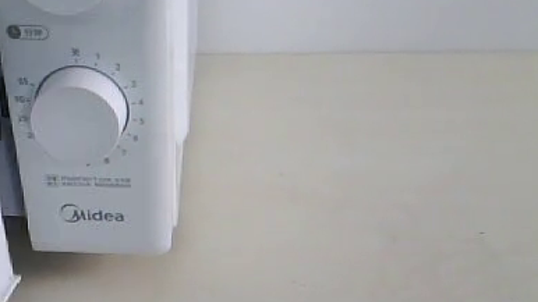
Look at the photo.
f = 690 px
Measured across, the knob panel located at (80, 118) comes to 4 cm.
